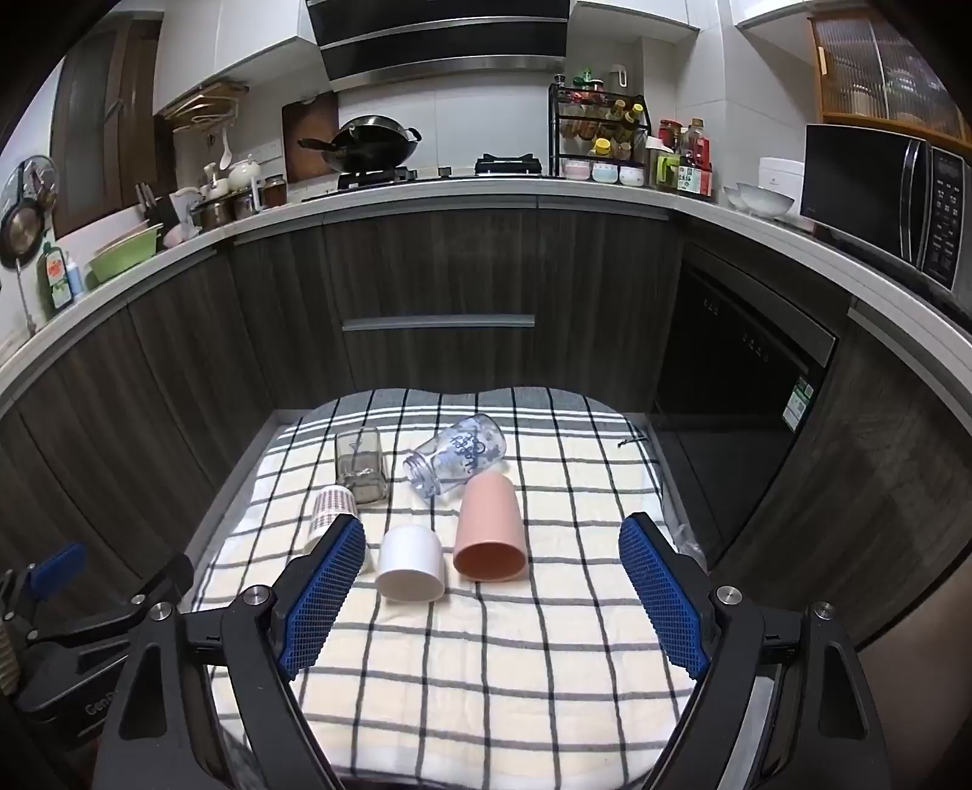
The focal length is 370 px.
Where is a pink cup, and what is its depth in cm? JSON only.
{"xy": [491, 541], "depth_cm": 33.6}
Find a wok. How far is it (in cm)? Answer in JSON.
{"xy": [369, 143], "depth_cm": 87.9}
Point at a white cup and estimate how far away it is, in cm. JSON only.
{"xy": [410, 561], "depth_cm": 32.6}
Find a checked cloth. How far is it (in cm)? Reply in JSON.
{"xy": [541, 681], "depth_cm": 28.3}
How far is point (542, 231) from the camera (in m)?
0.902
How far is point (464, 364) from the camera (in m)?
1.167
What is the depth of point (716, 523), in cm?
73.4
